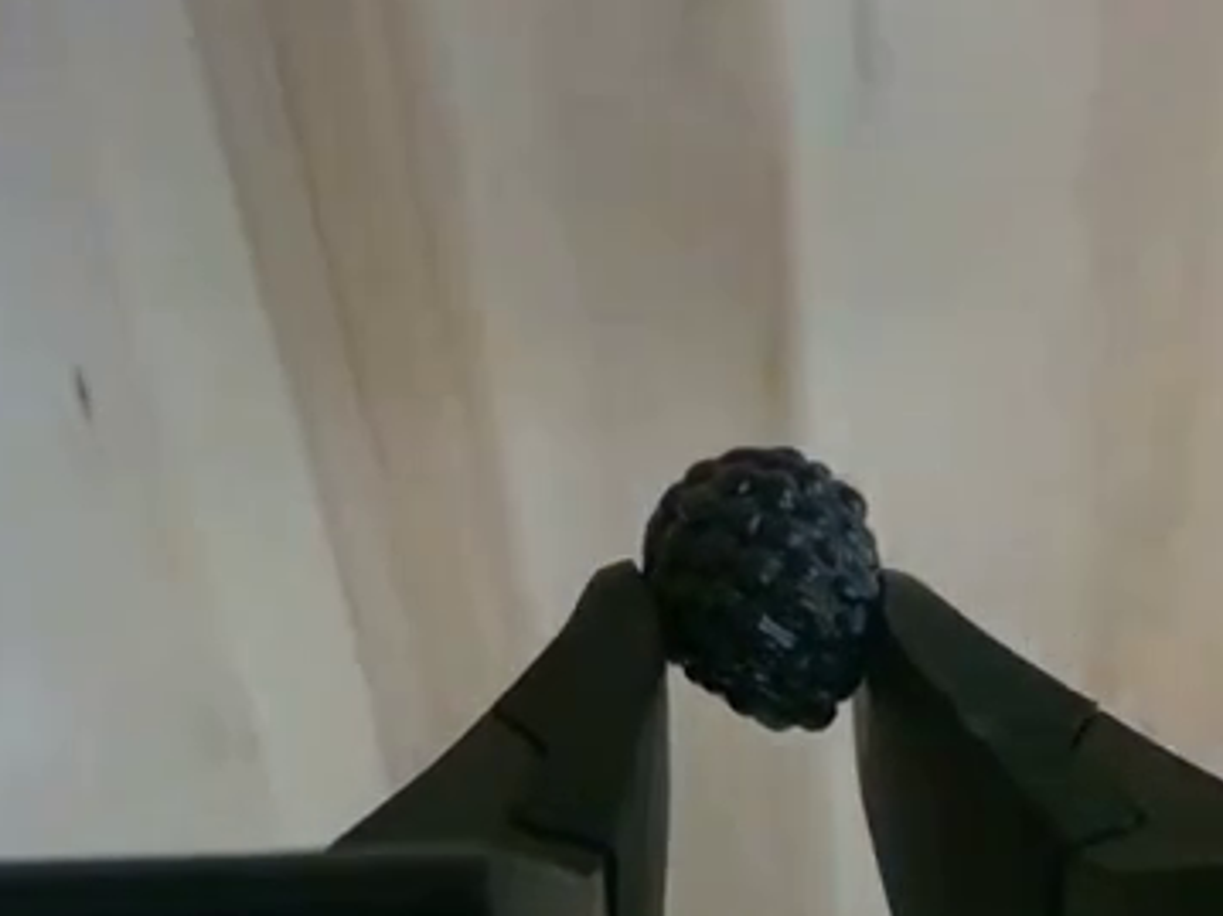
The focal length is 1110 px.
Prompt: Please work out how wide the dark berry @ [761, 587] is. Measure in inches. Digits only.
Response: 0.8

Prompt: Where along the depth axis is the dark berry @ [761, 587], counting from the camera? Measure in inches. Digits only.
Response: 3.7

